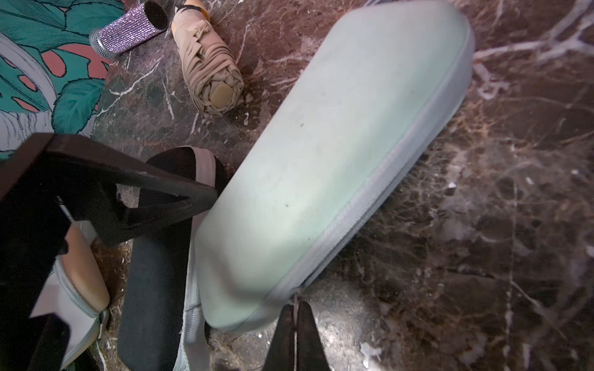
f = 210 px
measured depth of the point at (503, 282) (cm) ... 9.4
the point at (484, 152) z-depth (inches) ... 4.1
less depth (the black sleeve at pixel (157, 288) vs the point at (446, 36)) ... point at (446, 36)
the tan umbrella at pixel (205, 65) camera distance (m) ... 0.185
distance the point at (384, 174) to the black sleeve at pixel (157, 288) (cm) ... 17.8
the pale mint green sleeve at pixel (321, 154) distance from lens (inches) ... 3.6
